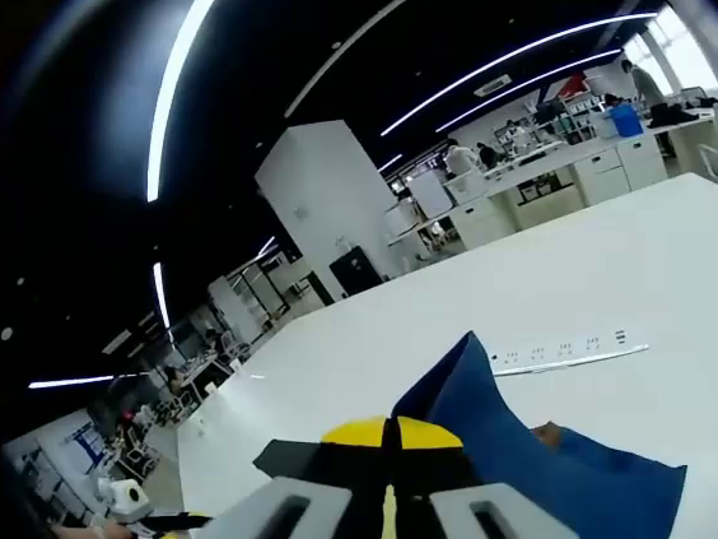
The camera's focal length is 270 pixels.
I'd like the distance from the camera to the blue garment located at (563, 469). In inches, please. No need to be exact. about 5 inches
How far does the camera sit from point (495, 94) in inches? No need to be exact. about 172 inches
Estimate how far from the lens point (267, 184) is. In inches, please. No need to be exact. about 127 inches
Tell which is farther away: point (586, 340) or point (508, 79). point (508, 79)
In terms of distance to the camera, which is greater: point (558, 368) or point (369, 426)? point (558, 368)
